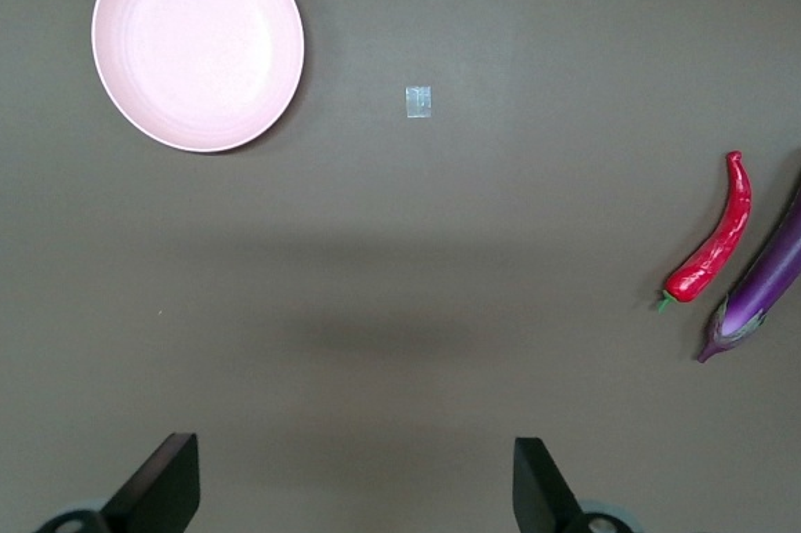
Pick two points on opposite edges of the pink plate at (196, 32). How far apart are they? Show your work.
Real size ≈ 19.6 cm
Edges: (93, 40), (303, 40)
Apparent size = 303 − 93 = 210 px
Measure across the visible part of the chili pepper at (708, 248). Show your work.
Real size ≈ 14.5 cm
Edges: (683, 301), (745, 172)
Apparent size = √((745 − 683)² + (301 − 172)²) = 143 px
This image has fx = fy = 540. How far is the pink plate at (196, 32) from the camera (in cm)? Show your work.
Depth = focal length × real size ÷ apparent size = 540 × 19.6 ÷ 210 = 50.4 cm
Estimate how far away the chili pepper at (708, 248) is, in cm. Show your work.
Depth = focal length × real size ÷ apparent size = 540 × 14.5 ÷ 143 = 54.8 cm
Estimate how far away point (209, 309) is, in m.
0.571
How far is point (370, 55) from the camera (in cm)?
52.4
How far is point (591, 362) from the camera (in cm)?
58.1
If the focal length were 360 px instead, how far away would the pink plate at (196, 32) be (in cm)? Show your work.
Depth = focal length × real size ÷ apparent size = 360 × 19.6 ÷ 210 = 33.6 cm
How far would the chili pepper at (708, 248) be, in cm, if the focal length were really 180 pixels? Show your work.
Depth = focal length × real size ÷ apparent size = 180 × 14.5 ÷ 143 = 18.3 cm
